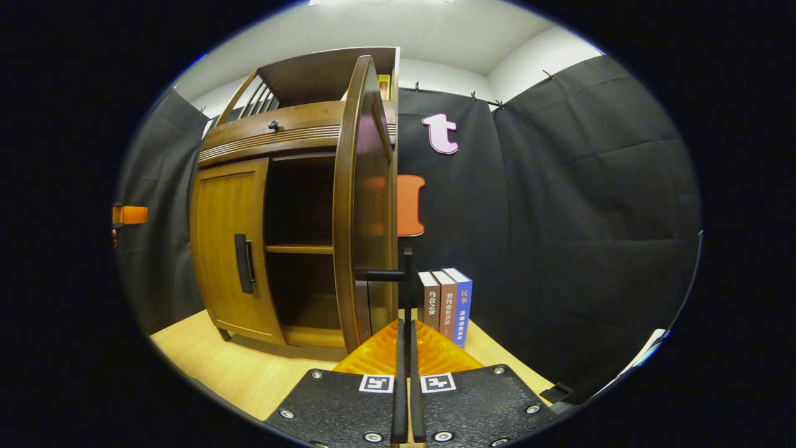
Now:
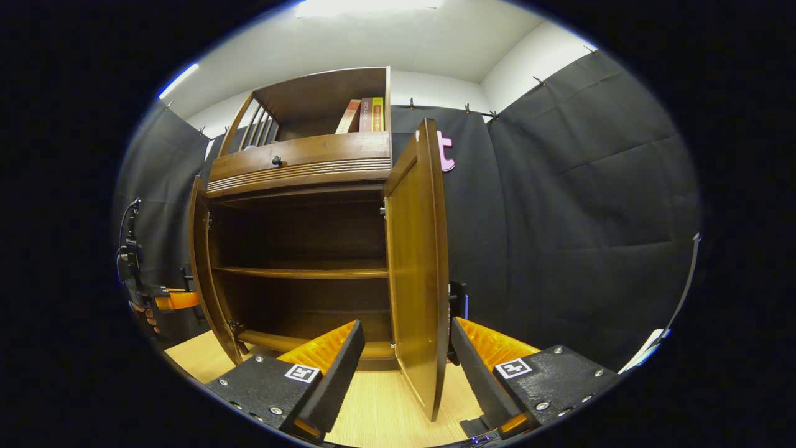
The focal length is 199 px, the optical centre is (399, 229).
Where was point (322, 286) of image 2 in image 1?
[312, 268]
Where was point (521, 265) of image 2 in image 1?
[521, 255]
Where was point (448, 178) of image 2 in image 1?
[450, 161]
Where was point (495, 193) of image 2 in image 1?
[498, 180]
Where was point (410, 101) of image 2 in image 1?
[416, 85]
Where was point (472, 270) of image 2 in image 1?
[471, 258]
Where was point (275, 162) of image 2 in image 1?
[271, 126]
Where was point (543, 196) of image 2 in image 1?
[548, 186]
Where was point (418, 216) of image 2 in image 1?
moved
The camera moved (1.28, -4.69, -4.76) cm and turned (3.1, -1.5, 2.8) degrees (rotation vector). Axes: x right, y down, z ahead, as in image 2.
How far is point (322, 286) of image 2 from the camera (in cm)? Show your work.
Same point in image 1: (312, 268)
Lens distortion: too large to triangulate
Depth by eye ≈ 81.7 cm
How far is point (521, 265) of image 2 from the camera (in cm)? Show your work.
Same point in image 1: (521, 255)
Lens distortion: too large to triangulate
Depth by eye ≈ 92.5 cm
